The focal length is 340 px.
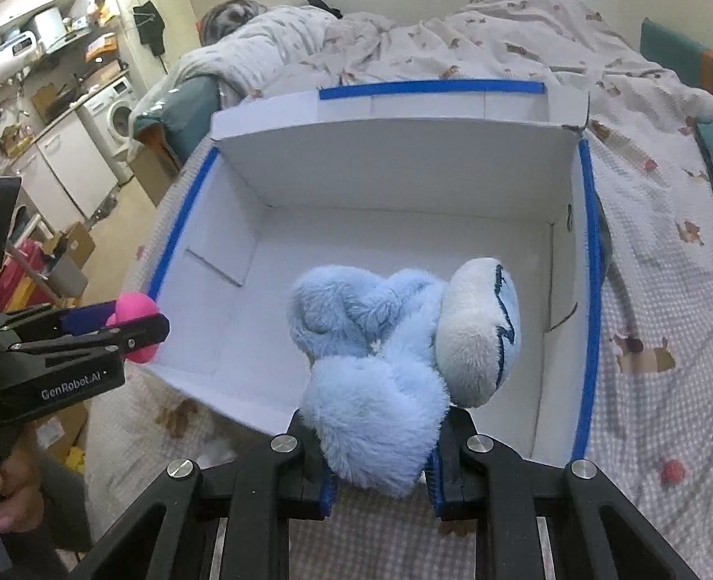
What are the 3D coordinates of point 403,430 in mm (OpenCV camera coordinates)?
(11, 34, 77)

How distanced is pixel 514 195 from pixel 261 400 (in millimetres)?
303

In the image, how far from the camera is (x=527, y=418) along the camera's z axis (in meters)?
0.24

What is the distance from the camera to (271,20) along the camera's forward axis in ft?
2.69

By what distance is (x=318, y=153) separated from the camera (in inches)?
11.62

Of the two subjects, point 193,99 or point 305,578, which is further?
point 193,99

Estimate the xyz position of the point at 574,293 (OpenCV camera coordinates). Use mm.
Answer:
(148, 2, 200)

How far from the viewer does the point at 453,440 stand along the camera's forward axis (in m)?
0.08

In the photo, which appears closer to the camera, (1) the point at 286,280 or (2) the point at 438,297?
(2) the point at 438,297

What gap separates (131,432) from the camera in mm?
311

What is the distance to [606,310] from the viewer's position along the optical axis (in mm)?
267

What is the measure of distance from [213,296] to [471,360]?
0.31 meters

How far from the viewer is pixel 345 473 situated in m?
0.08

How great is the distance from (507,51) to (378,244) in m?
0.89

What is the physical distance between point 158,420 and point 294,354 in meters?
0.18

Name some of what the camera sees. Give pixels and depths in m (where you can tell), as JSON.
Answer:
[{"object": "light blue plush toy", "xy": [386, 353]}, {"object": "checked cover", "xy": [664, 381], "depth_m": 0.207}, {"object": "pink toy", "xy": [136, 305], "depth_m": 0.188}]

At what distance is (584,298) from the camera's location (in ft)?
0.54
